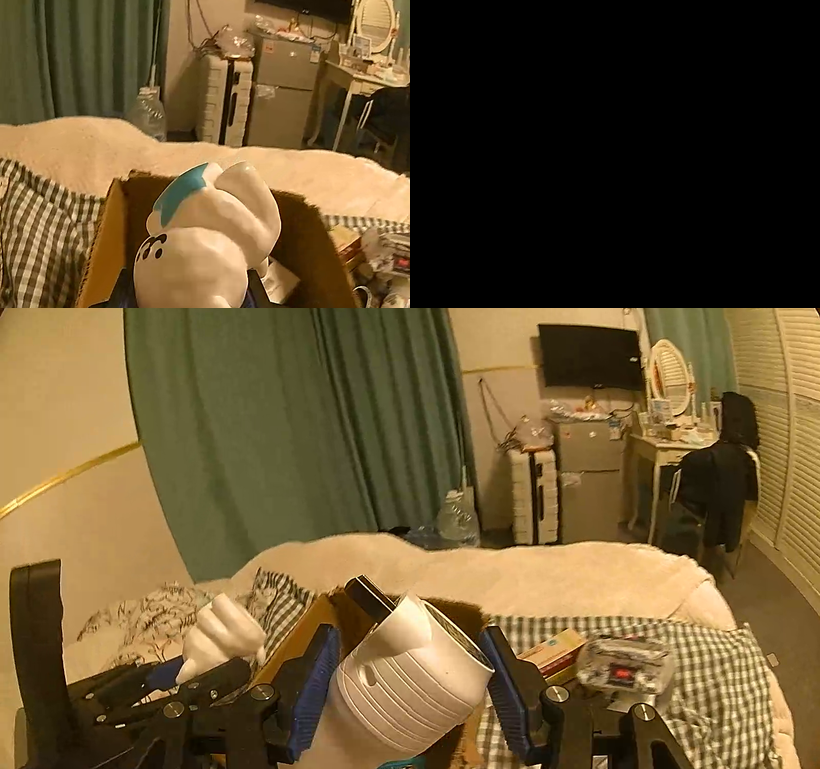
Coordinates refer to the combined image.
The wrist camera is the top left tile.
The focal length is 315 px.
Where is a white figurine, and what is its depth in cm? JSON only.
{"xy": [205, 258], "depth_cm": 9.0}
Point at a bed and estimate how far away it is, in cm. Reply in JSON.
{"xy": [37, 237], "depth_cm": 37.9}
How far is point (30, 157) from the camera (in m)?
0.51
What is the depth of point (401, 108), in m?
1.33
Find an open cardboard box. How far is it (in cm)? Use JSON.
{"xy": [307, 253], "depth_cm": 33.2}
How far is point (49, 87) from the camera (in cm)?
197.6
